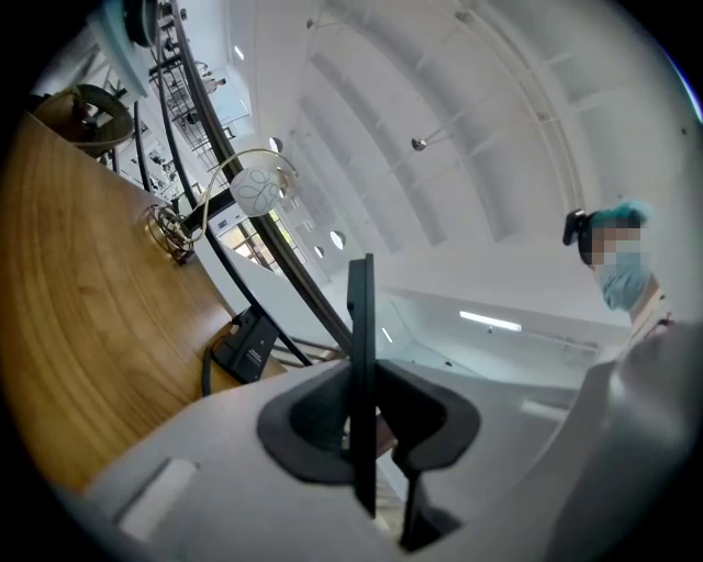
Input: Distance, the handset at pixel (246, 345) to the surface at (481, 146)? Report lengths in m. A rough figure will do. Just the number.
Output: 3.26
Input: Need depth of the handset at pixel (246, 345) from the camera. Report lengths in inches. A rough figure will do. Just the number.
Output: 14
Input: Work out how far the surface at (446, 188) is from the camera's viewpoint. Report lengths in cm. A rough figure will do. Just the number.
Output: 268
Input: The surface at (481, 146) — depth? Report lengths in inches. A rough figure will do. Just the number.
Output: 67
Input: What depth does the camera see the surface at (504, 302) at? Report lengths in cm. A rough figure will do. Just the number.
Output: 139
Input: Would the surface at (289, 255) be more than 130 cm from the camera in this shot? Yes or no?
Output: No.
